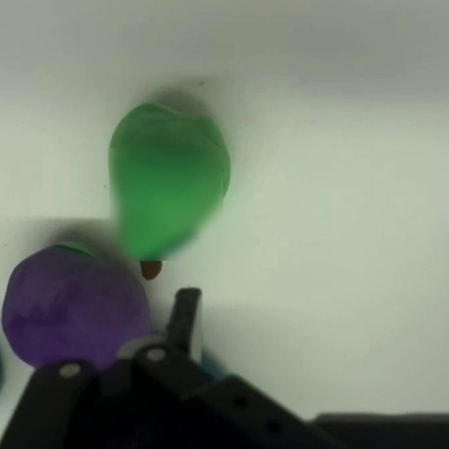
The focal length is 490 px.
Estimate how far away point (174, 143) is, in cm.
22.8
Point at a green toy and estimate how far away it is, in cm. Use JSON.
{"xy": [170, 168], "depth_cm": 22.2}
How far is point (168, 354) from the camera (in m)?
0.116
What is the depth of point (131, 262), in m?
0.309
